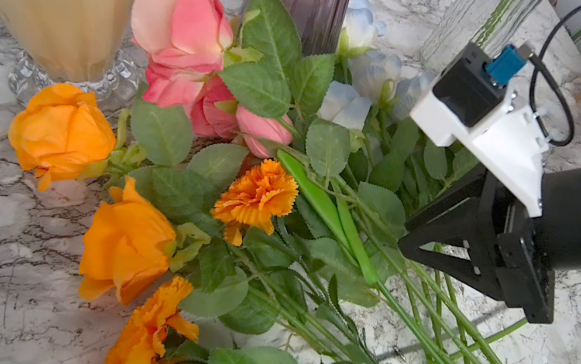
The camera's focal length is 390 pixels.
I need the actual distance from the spot at (260, 292) to the spot at (41, 55), not the on-screen one.
[1] 12.2 in
[2] 5.6 in
[3] 3.8 in
[4] 8.3 in

[4] 8.3 in

which is deeper the spot at (292, 112) or the spot at (452, 273)
[1] the spot at (452, 273)
[2] the spot at (292, 112)

[2] the spot at (292, 112)

Distance of the spot at (41, 55) from the lens?
[1] 22.8 in
[2] 2.8 in
[3] 5.7 in
[4] 11.4 in

[4] 11.4 in

The spot at (47, 247) to the spot at (452, 273), how far?
[1] 10.9 in
[2] 6.5 in
[3] 3.9 in

[1] 10.9 in

